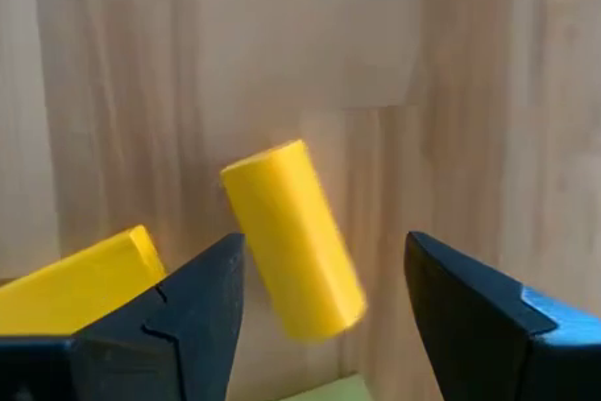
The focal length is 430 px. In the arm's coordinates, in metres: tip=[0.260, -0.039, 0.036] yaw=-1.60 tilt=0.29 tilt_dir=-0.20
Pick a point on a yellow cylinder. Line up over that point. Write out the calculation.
Yellow cylinder: at (294, 259)
Where the gripper would land: (323, 234)
Gap right in the picture ~ -0.009 m
Gap up in the picture ~ -0.007 m
Picture right, in the arm's axes = (cos(yaw), sin(yaw)) = (cos(-1.60), sin(-1.60)) = (-0.029, -1.000)
Picture up, in the arm's axes = (-sin(yaw), cos(yaw)) = (1.000, -0.029)
Move = gap right * picture right + gap up * picture up = -0.009 * (-0.029, -1.000) + (-0.007) * (1.000, -0.029) = (-0.007, 0.009) m
New position = tip + move = (0.260, -0.039) + (-0.007, 0.009) = (0.253, -0.030) m
Length of the move = sqrt((-0.007)**2 + 0.009**2) = 0.011 m
Lined up already (within 0.02 m)? 0.011 < 0.02, so yes
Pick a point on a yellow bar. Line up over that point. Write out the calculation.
Yellow bar: at (52, 286)
Where the gripper would land: (323, 234)
Gap right in the picture ~ -0.090 m
Gap up in the picture ~ -0.022 m
Picture right, in the arm's axes = (cos(yaw), sin(yaw)) = (cos(-1.60), sin(-1.60)) = (-0.029, -1.000)
Picture up, in the arm's axes = (-sin(yaw), cos(yaw)) = (1.000, -0.029)
Move = gap right * picture right + gap up * picture up = -0.090 * (-0.029, -1.000) + (-0.022) * (1.000, -0.029) = (-0.019, 0.091) m
New position = tip + move = (0.260, -0.039) + (-0.019, 0.091) = (0.241, 0.052) m
Length of the move = sqrt((-0.019)**2 + 0.091**2) = 0.093 m
Lined up already (within 0.02 m)? 0.093 >= 0.02, so no
